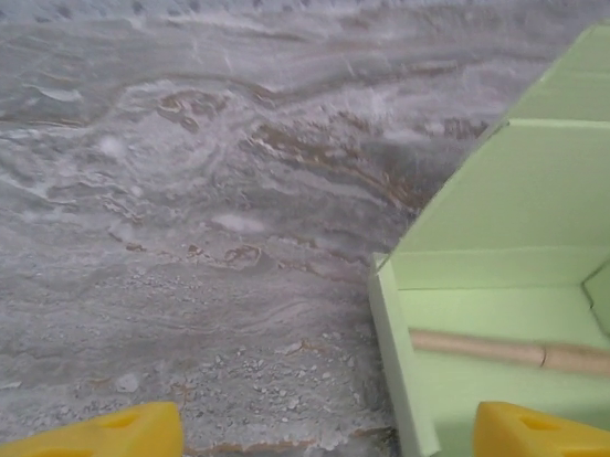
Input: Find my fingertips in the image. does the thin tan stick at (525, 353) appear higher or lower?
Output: higher
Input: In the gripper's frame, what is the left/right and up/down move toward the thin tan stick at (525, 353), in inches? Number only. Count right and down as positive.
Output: +4.4, +3.1
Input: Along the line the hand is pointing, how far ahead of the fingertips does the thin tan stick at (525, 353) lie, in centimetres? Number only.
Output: 12.8
